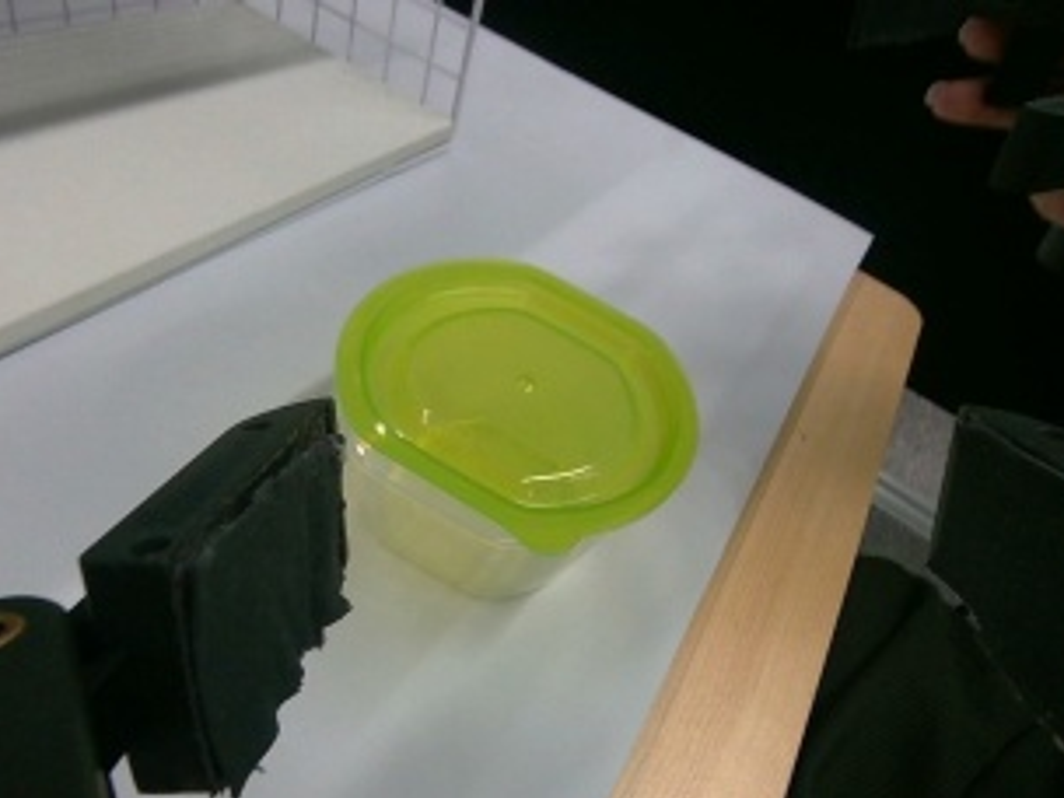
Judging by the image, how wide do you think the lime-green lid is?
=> 4.0 in
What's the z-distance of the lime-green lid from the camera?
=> 8.6 in
